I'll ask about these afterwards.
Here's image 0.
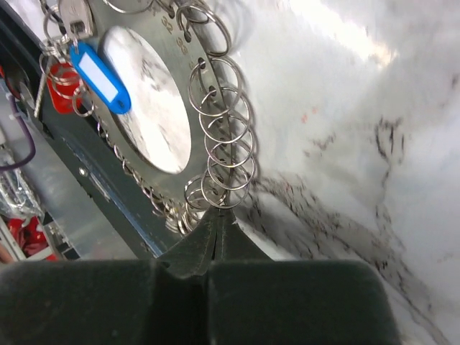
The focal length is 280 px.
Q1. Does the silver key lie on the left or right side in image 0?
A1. Left.

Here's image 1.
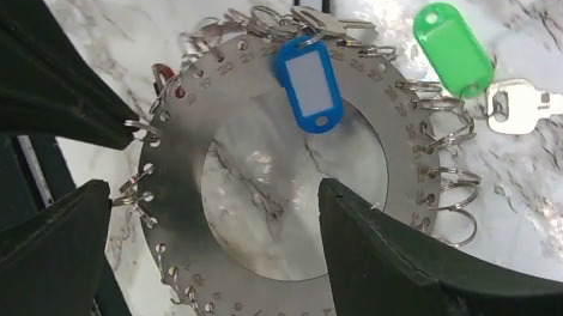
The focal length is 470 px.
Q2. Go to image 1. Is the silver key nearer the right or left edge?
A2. Right.

